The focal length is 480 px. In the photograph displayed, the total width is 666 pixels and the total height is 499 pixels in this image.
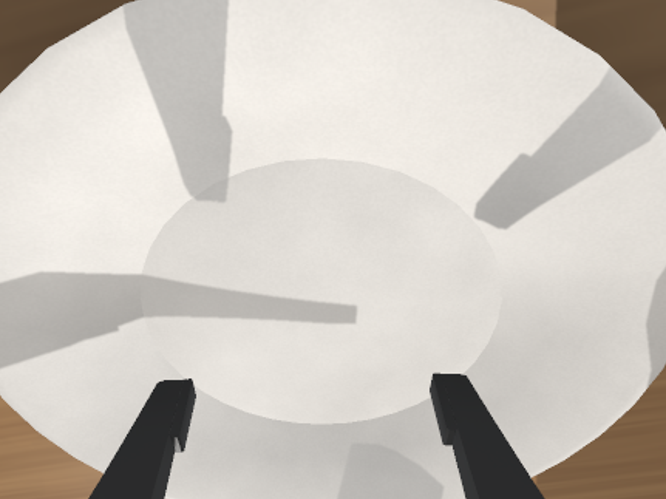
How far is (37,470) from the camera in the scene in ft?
0.651

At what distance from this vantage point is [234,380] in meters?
0.159

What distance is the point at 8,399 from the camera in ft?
0.446

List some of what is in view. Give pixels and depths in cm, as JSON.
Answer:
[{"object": "plate", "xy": [320, 237], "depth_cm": 12.5}]

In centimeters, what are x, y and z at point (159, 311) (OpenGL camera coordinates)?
(-5.0, -1.8, -14.0)

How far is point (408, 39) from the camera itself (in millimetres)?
84

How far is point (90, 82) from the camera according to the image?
86 millimetres

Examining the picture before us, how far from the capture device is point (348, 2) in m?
0.078

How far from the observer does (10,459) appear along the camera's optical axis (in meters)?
0.193

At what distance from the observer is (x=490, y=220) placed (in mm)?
121

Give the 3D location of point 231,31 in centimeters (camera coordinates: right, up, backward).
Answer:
(-1.7, 3.7, -8.2)

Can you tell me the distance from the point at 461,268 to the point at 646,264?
42 millimetres

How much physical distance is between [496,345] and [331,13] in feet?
0.359
